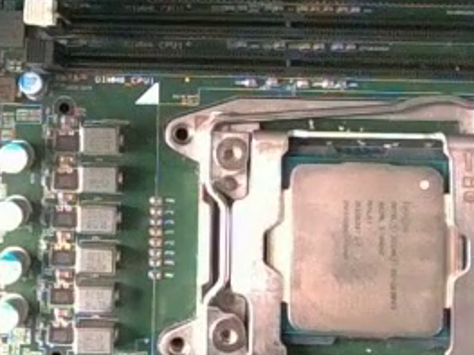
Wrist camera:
Which half of the photo, right or left, would you crop off to get rid of the cpu? Answer in JSON. -> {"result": "right"}
If the camera panned right, would the cpu's distance from the centre of the view grow? Answer in JSON. -> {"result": "no"}
